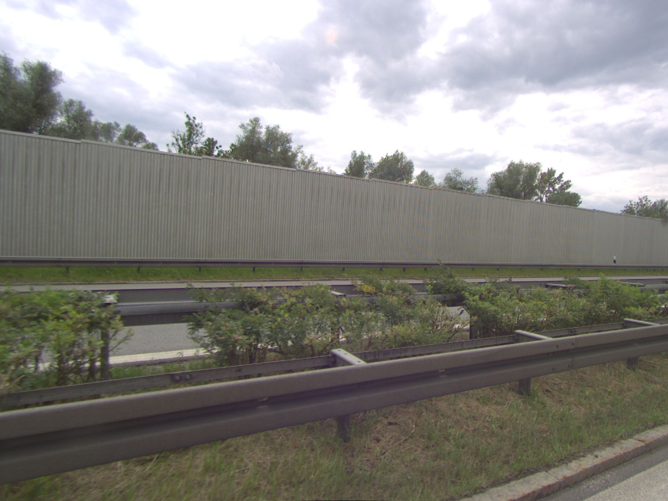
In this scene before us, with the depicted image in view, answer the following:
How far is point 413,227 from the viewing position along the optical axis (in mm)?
21723

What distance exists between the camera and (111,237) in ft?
49.2

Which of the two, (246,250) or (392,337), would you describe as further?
(246,250)

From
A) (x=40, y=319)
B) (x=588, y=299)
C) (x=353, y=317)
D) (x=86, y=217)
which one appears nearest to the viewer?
(x=40, y=319)

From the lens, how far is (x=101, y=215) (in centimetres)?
1480

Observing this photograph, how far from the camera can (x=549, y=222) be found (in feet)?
90.6

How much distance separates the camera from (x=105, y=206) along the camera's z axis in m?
14.9

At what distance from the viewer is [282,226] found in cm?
1811

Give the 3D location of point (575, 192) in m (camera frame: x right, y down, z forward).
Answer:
(39.50, -9.16, 66.22)

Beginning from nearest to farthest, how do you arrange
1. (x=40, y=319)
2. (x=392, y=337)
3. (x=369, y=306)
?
(x=40, y=319) < (x=392, y=337) < (x=369, y=306)

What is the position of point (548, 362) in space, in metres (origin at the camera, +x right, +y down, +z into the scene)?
(1.84, 0.92, 3.47)

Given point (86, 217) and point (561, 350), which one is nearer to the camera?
point (561, 350)

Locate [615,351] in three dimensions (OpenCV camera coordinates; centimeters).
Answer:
(278, 96, 398)

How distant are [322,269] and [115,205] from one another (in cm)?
799

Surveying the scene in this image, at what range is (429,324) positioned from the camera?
3767 mm

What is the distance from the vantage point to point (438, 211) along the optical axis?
2252 centimetres

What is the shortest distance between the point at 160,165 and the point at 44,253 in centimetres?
498

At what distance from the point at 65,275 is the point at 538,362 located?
13.4 m

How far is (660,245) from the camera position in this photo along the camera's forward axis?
36.1m

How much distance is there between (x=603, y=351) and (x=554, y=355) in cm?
74

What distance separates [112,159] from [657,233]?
4214 cm

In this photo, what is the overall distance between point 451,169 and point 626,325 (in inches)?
2800
